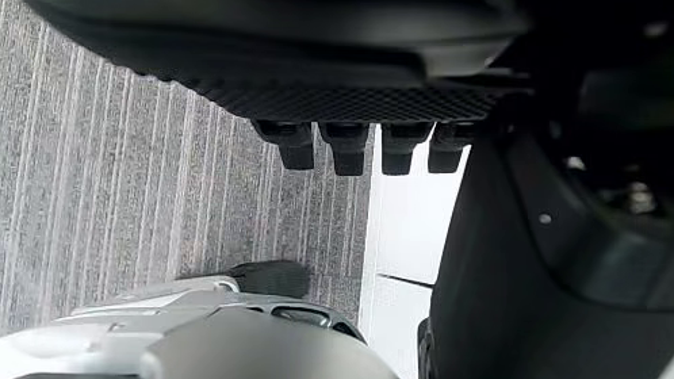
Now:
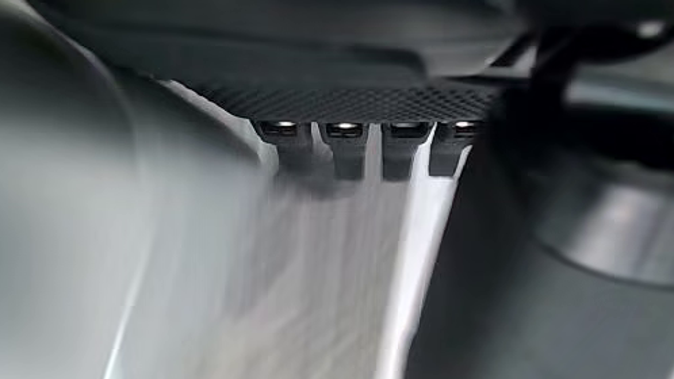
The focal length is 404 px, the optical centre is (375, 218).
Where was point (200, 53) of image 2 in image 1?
on the gripper
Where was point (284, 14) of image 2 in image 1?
on the gripper
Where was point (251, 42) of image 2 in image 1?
on the gripper
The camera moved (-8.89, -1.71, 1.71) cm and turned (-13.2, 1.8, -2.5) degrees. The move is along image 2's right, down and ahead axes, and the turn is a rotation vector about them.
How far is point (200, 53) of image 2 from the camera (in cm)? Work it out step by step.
In image 1: it moves with the camera, so can't triangulate
Depth by eye ≈ 6.1 cm
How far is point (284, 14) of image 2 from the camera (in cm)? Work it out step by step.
In image 1: it moves with the camera, so can't triangulate
Depth by eye ≈ 5.1 cm
